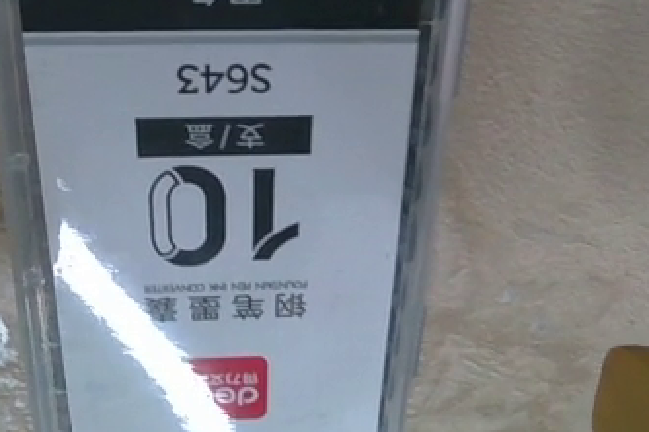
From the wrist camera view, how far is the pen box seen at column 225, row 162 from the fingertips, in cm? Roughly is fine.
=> 3 cm
